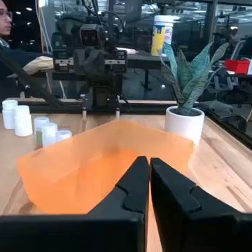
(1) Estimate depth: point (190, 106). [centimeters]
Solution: 55.1 cm
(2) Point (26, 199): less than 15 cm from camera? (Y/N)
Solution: N
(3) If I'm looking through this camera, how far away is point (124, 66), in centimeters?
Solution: 56.4 cm
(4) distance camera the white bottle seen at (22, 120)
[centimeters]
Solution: 55.8 cm
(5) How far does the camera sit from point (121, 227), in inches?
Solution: 1.4 in
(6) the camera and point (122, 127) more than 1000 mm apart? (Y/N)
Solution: N
